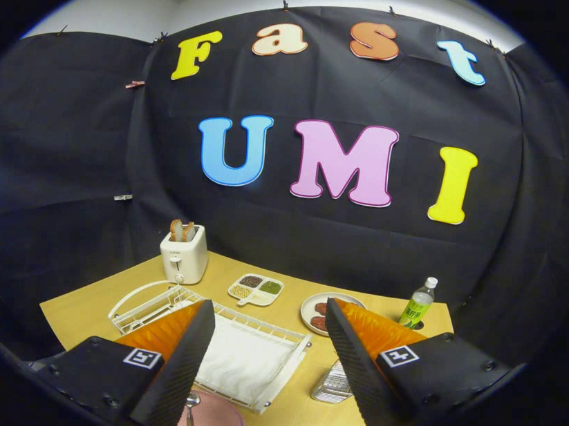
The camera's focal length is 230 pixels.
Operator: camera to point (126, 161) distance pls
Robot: That's 931 mm.
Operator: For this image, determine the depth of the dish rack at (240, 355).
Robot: 391 mm, roughly.
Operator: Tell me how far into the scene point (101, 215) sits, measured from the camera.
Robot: It's about 836 mm away.
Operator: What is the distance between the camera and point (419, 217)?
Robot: 677 mm from the camera.
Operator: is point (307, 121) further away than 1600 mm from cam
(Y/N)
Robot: N
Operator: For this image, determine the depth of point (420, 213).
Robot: The depth is 674 mm.
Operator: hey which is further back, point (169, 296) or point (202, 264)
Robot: point (202, 264)
